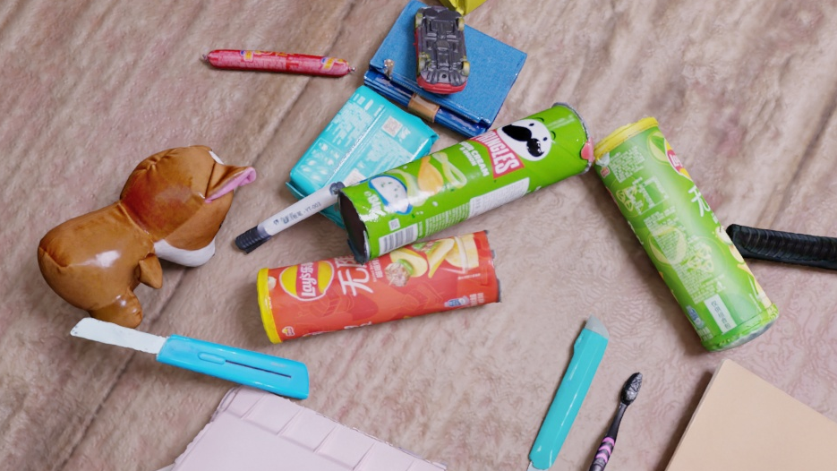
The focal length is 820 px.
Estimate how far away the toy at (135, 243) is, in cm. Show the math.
Edge pixels: (68, 302), (219, 159)
Real size ≈ 19.1 cm
Size in the image = √((219 - 68)² + (302 - 159)²) = 208 px
Distance from the camera = focal length × real size / size in the image = 820 × 19.1 / 208 = 75.3 cm
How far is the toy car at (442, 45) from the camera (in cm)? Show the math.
Edge pixels: (440, 6), (444, 94)
Real size ≈ 8.2 cm
Size in the image = √((444 - 440)² + (94 - 6)²) = 88 px
Distance from the camera = focal length × real size / size in the image = 820 × 8.2 / 88 = 76.4 cm
